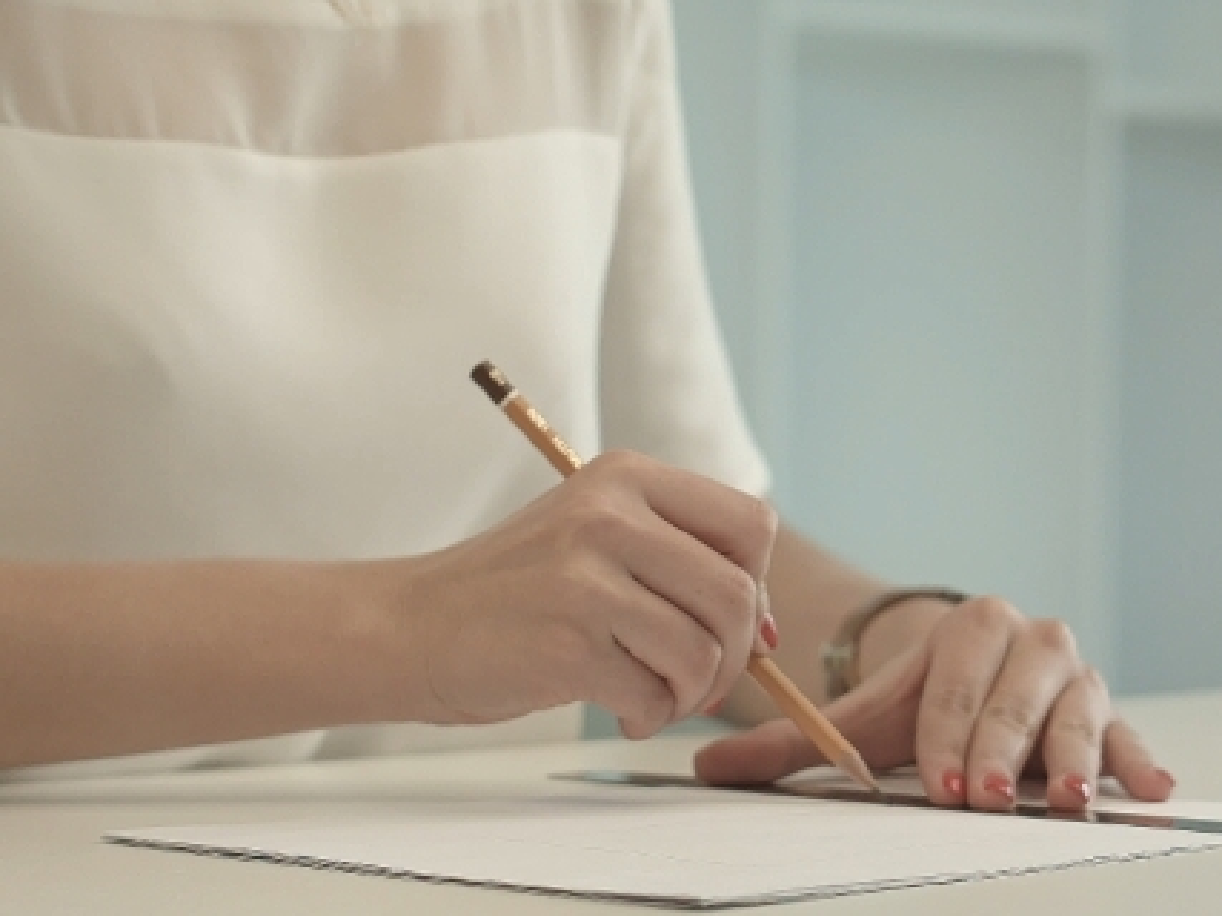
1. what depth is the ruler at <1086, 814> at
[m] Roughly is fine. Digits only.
0.99
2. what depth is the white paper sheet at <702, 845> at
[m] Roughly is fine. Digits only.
0.90
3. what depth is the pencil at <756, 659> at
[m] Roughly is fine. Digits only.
1.05
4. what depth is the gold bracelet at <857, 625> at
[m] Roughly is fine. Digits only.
1.22
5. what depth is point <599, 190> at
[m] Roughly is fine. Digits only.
1.35
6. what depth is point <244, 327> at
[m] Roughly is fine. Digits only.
1.19
